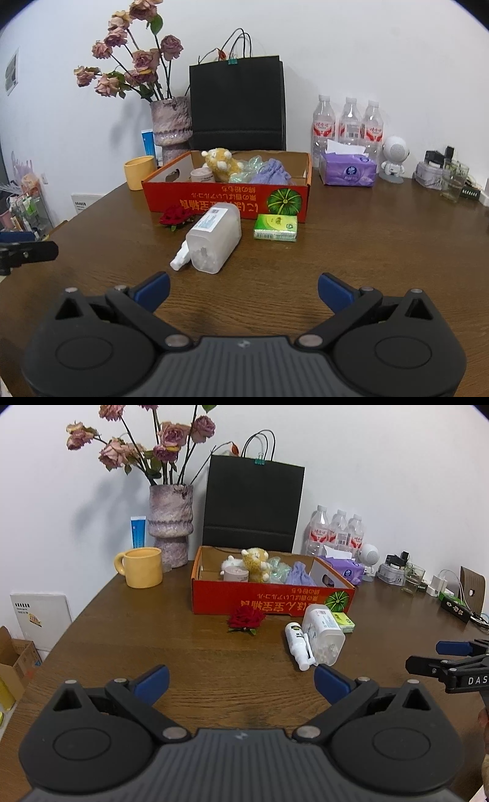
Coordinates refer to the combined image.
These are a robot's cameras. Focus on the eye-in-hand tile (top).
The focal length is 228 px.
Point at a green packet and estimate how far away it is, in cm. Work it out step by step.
Location: (275, 231)
Opposite edges: (254, 225), (297, 229)
Apparent size = sqrt((297 - 254)^2 + (229 - 225)^2) = 43 px
Physical size ≈ 6.7 cm
Distance = focal length * physical size / apparent size = 228 * 6.7 / 43 = 35.5 cm
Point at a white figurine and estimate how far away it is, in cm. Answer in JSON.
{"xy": [394, 159], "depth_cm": 52.8}
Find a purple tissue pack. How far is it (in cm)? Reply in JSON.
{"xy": [349, 174], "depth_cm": 50.5}
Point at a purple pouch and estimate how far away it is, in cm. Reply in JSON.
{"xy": [272, 174], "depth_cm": 48.7}
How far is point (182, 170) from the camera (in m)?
0.579
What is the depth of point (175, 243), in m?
0.360
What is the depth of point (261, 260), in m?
0.314
